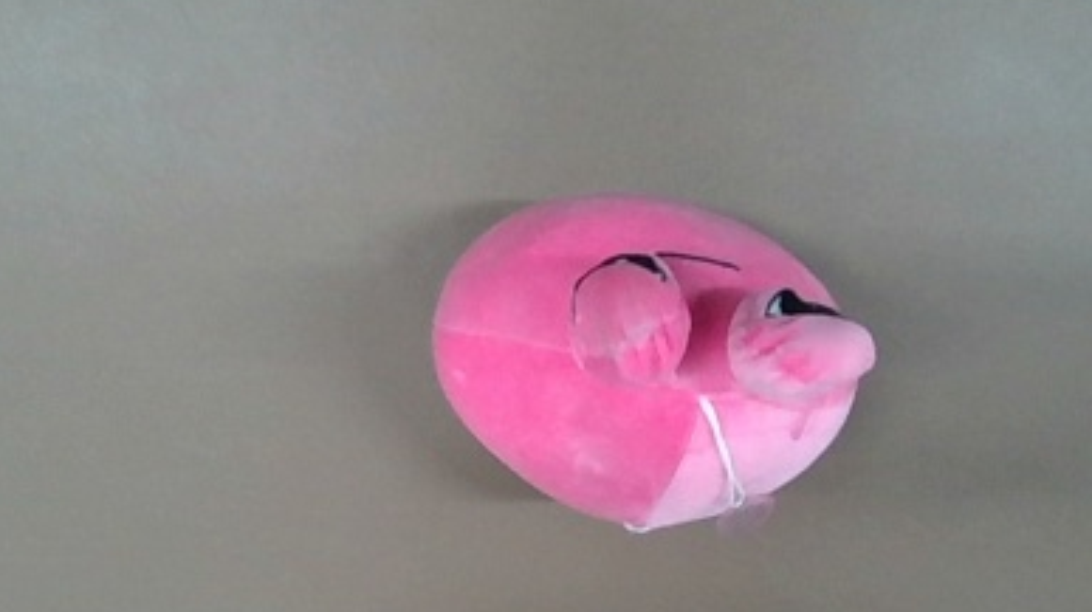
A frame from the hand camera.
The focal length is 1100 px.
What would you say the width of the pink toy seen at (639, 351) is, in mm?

178

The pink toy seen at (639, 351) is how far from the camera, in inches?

15.2

